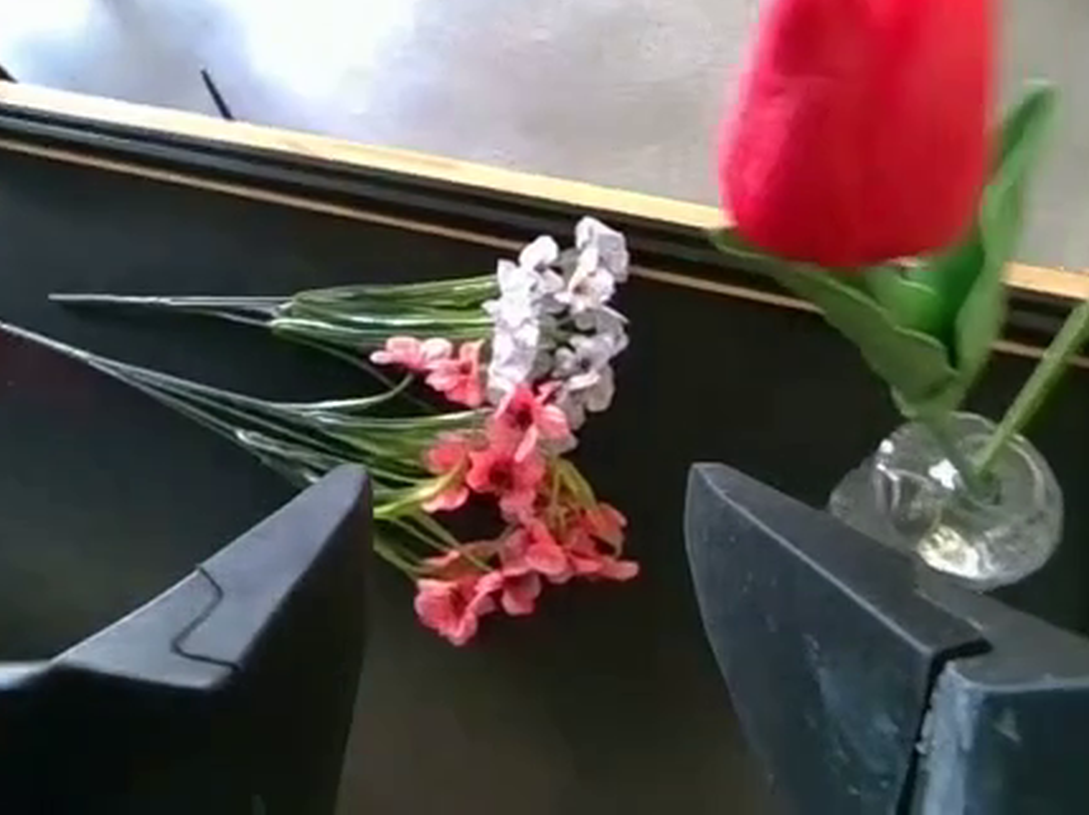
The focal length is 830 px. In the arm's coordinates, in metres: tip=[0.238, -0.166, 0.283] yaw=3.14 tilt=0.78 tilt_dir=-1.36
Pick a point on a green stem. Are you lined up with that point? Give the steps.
Green stem: pixel (1072, 336)
Where the gripper would land if lowered vertically: (625, 646)
Error right in the picture ≈ 0.134 m
Error up in the picture ≈ 0.068 m
Picture right, in the arm's axes = (cos(yaw), sin(yaw)) = (cos(3.14), sin(3.14)) = (-1.000, 0.002)
Picture up, in the arm's axes = (-sin(yaw), cos(yaw)) = (-0.002, -1.000)
Move = error right × picture right + error up × picture up = 0.134 × (-1.000, 0.002) + 0.068 × (-0.002, -1.000) = (-0.134, -0.068) m
Goal = tip + move = (0.238, -0.166) + (-0.134, -0.068) = (0.104, -0.234) m
Distance to move = √((-0.134)² + (-0.068)²) = 0.150 m
Lined up (within 0.02 m)? 0.150 ≥ 0.02, so no
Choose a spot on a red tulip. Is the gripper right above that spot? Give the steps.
Red tulip: pixel (856, 120)
Where the gripper would land if lowered vertically: (625, 646)
Error right in the picture ≈ 0.042 m
Error up in the picture ≈ 0.040 m
Picture right, in the arm's axes = (cos(yaw), sin(yaw)) = (cos(3.14), sin(3.14)) = (-1.000, 0.002)
Picture up, in the arm's axes = (-sin(yaw), cos(yaw)) = (-0.002, -1.000)
Move = error right × picture right + error up × picture up = 0.042 × (-1.000, 0.002) + 0.040 × (-0.002, -1.000) = (-0.042, -0.040) m
Goal = tip + move = (0.238, -0.166) + (-0.042, -0.040) = (0.196, -0.206) m
Distance to move = √((-0.042)² + (-0.040)²) = 0.058 m
Lined up (within 0.02 m)? 0.058 ≥ 0.02, so no
